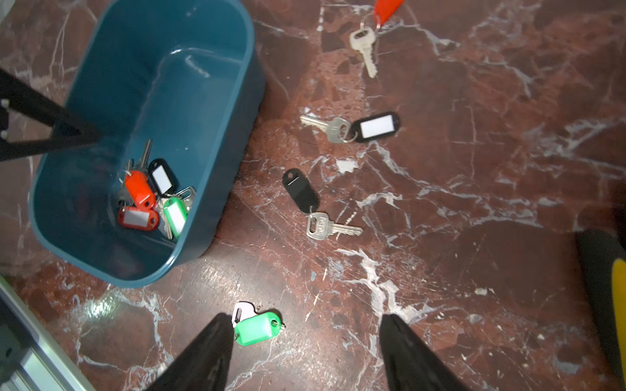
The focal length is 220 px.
The silver key at (327,227) sits on which side of the fingers, left or right?
Right.

The black-tagged key at (296,183) sits on which side of the fingers, left or right?
Left.

The white tag at (377,126) sits on which side of the fingers, left or right?
Right.

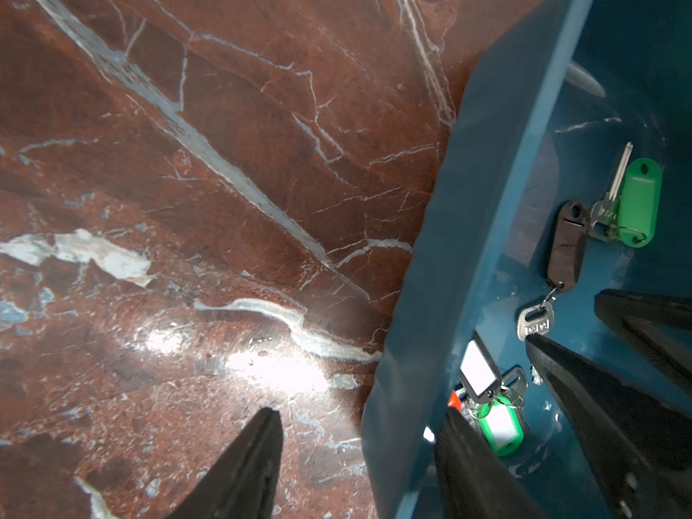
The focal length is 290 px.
The green-tagged key at (639,195) sits on which side of the fingers, left or right?
Right.

